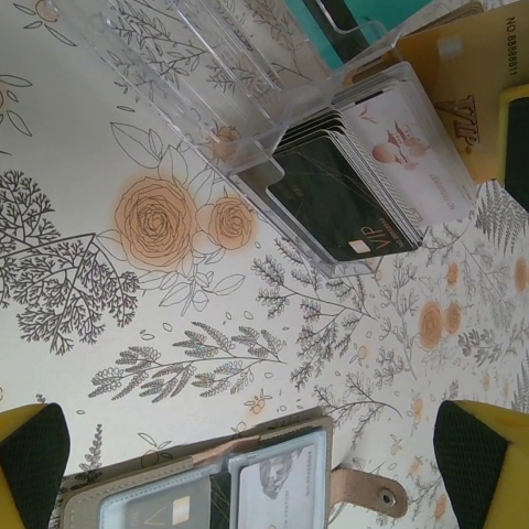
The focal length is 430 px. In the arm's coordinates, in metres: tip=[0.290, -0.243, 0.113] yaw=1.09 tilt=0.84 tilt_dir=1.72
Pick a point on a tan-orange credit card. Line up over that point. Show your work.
Tan-orange credit card: pixel (466, 60)
Going straight down, the gripper lands at: (81, 356)
Error right in the image ≈ 0.123 m
Error up in the image ≈ 0.118 m
Image right, in the arm's axes = (cos(yaw), sin(yaw)) = (cos(1.09), sin(1.09)) = (0.462, 0.887)
Image up, in the arm's axes = (-sin(yaw), cos(yaw)) = (-0.887, 0.462)
Move = error right · image right + error up · image up = 0.123 · (0.462, 0.887) + 0.118 · (-0.887, 0.462) = (-0.048, 0.164) m
Goal = tip + move = (0.290, -0.243) + (-0.048, 0.164) = (0.242, -0.079) m
Length of the move = √((-0.048)² + 0.164²) = 0.171 m
Lined up before the move (within 0.02 m)? 0.171 ≥ 0.02, so no
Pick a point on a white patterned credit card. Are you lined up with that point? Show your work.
White patterned credit card: pixel (276, 490)
Going straight down, the gripper lands at: (81, 356)
Error right in the image ≈ 0.098 m
Error up in the image ≈ -0.083 m
Image right, in the arm's axes = (cos(yaw), sin(yaw)) = (cos(1.09), sin(1.09)) = (0.462, 0.887)
Image up, in the arm's axes = (-sin(yaw), cos(yaw)) = (-0.887, 0.462)
Move = error right · image right + error up · image up = 0.098 · (0.462, 0.887) + (-0.083) · (-0.887, 0.462) = (0.119, 0.049) m
Goal = tip + move = (0.290, -0.243) + (0.119, 0.049) = (0.409, -0.194) m
Length of the move = √(0.119² + 0.049²) = 0.129 m
Lined up (within 0.02 m)? 0.129 ≥ 0.02, so no
